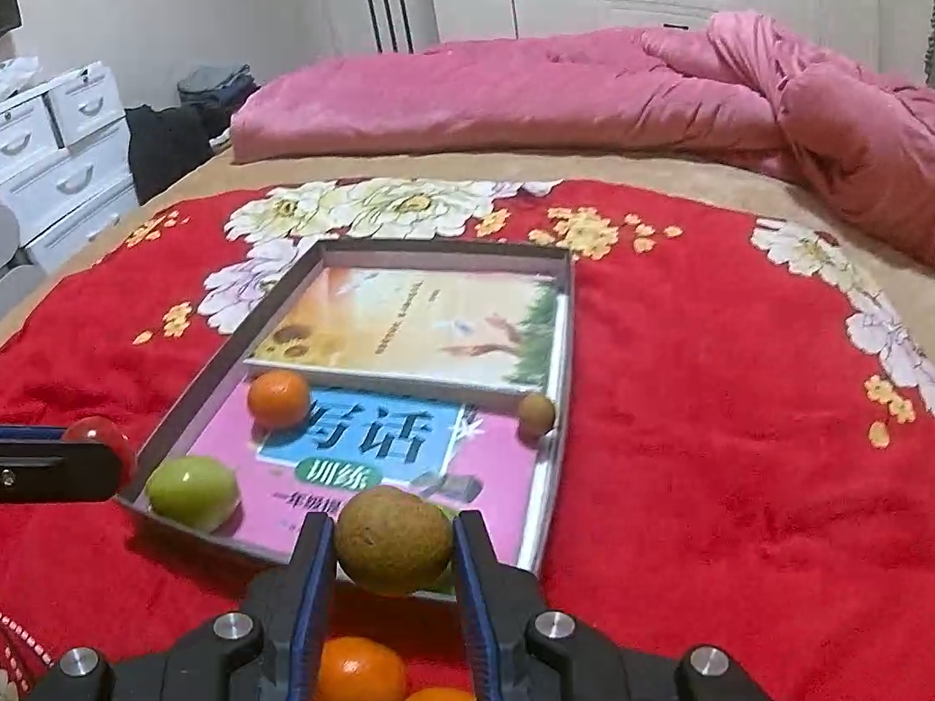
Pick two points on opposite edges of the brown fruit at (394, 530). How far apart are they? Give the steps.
Actual size ≈ 2.5 cm
Opposite edges: (389, 596), (398, 489)
Size in the image = √((398 − 389)² + (596 − 489)²) = 107 px
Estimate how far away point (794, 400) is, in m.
0.255
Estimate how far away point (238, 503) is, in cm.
27.8
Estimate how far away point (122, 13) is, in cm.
153.6
